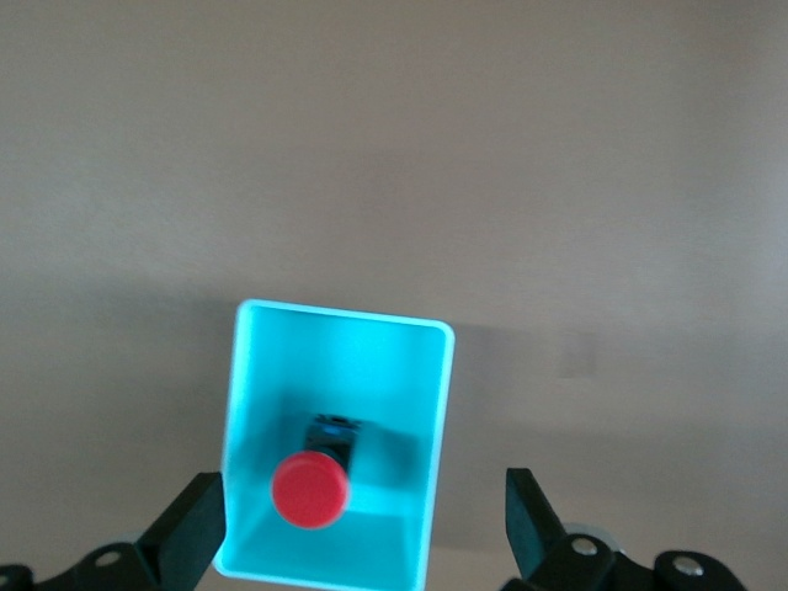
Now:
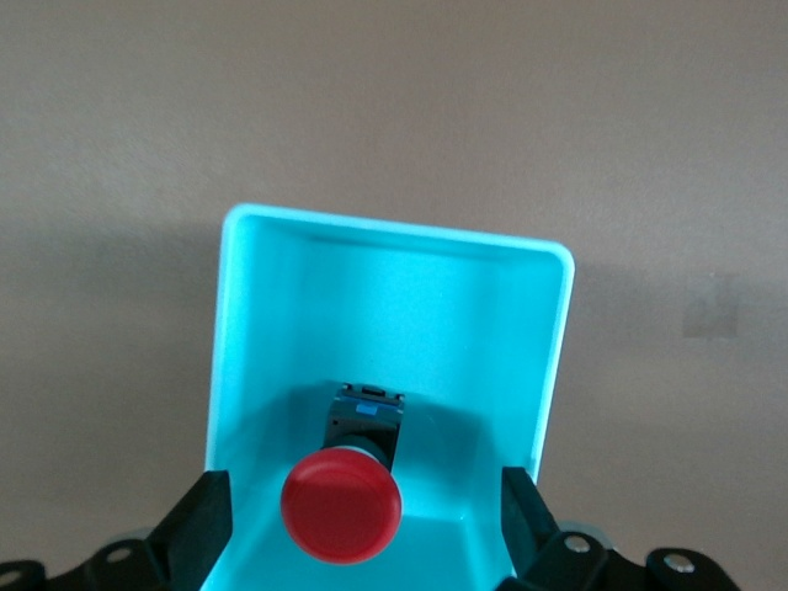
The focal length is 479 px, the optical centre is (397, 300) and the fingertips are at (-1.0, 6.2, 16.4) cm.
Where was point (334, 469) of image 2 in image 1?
[304, 465]
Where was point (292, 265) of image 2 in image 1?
[282, 332]
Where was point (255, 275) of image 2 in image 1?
[257, 342]
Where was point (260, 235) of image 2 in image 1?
[261, 317]
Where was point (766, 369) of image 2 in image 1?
[616, 399]
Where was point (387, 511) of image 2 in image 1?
[339, 492]
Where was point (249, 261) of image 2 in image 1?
[253, 333]
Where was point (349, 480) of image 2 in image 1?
[314, 472]
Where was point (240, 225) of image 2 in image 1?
[248, 312]
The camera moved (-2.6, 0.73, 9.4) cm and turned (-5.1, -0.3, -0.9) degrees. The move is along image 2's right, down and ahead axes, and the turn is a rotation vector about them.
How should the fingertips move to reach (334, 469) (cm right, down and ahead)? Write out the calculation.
In image 1: (304, 465)
Lens distortion: small
With the camera's turn undone = (304, 465) rotated by (5.1, 0.3, 0.9) degrees = (307, 417)
Shift in y = 417 - 469 = -52 px
Pixels from centre = 417 - 300 = 117 px
Depth = (focal length × move down - pixels from centre × move ahead) / shift = (479 × 0.73 - 117 × 9.4) / (-52) = (349.67 - 1099.8) / (-52) = -750.13 / (-52) = 14.4 cm
Right of the camera = (x - centre x) × depth / focal length = (334 - 397) × 14.4 / 479 = -1.9 cm
Down from the camera = (y - centre y) × depth / focal length = (469 - 300) × 14.4 / 479 = 5.1 cm
Offset = (right, down, depth) - fingertips = (-1.9, 5.1, 14.4) - (-1.0, 6.2, 16.4) = (-0.9, -1.1, -2.0) cm
Between the fingers? maybe
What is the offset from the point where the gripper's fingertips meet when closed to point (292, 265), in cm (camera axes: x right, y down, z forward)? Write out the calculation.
In image 1: (282, 332)
Lens distortion: small
With the camera's turn undone = (282, 332) rotated by (5.1, 0.3, 0.9) degrees = (285, 288)
Shift in y = 288 - 265 = 23 px
Pixels from centre = 288 - 300 = -12 px
Depth = (focal length × move down - pixels from centre × move ahead) / shift = (479 × 0.73 - (-12) × 9.4) / 23 = (349.67 - (-112.8)) / 23 = 462.47 / 23 = 20.1 cm
Right of the camera = (x - centre x) × depth / focal length = (292 - 397) × 20.1 / 479 = -4.4 cm
Down from the camera = (y - centre y) × depth / focal length = (265 - 300) × 20.1 / 479 = -1.5 cm
Offset = (right, down, depth) - fingertips = (-4.4, -1.5, 20.1) - (-1.0, 6.2, 16.4) = (-3.4, -7.7, 3.7) cm
Between the fingers? no
